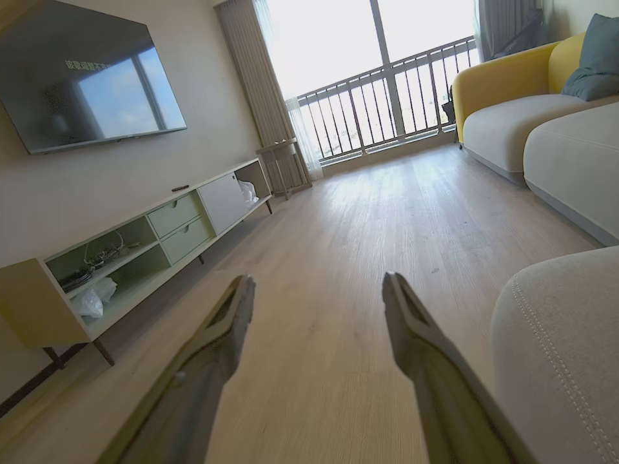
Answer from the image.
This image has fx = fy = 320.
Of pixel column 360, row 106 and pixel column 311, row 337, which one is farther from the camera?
Pixel column 360, row 106.
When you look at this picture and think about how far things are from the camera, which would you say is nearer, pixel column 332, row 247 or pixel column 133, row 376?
Pixel column 133, row 376.
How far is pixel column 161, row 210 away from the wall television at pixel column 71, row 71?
0.82 meters.
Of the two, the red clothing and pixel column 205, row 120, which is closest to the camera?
Not in view.
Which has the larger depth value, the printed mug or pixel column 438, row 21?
Not in view.
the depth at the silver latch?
Not in view.
